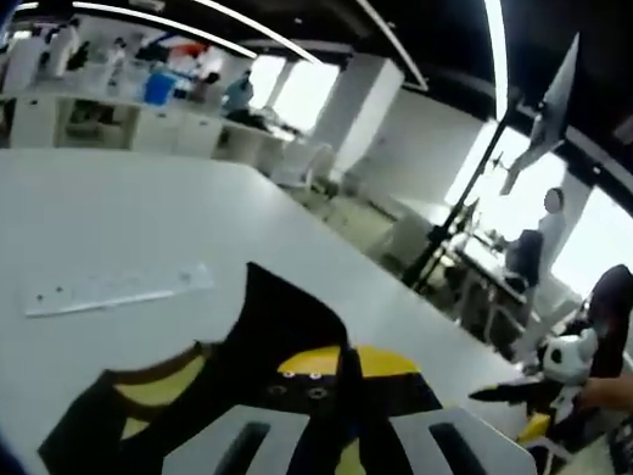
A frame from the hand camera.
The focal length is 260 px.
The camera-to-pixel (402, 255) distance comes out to 2.08 metres.
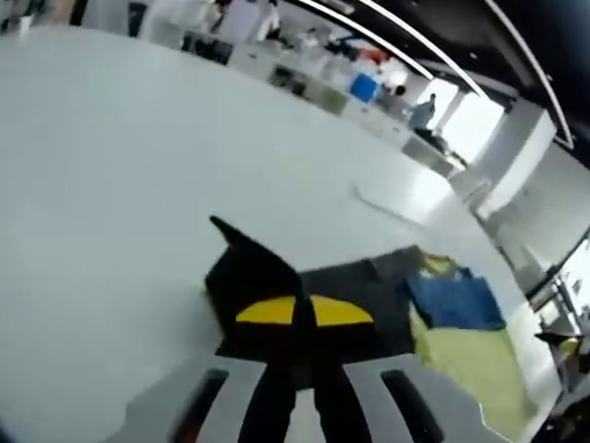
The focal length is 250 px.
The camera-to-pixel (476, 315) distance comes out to 0.34 metres.
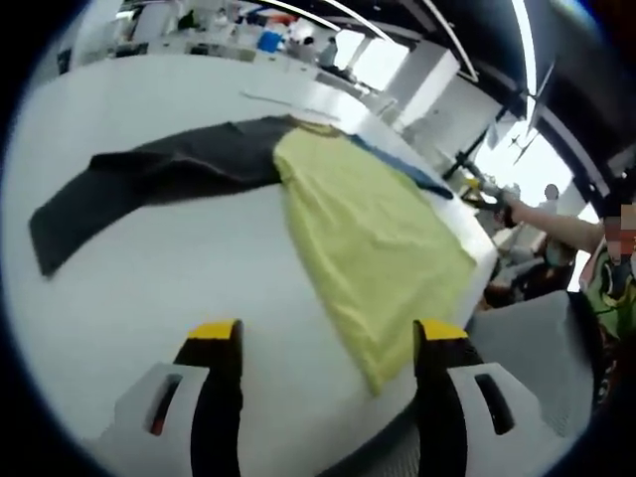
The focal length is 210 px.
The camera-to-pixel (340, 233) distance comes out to 0.22 metres.
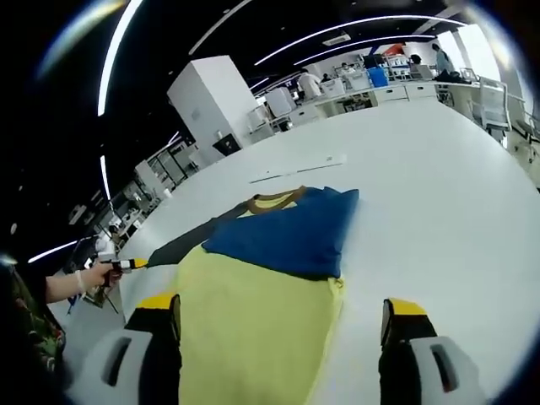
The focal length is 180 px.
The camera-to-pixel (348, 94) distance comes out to 1.64 metres.
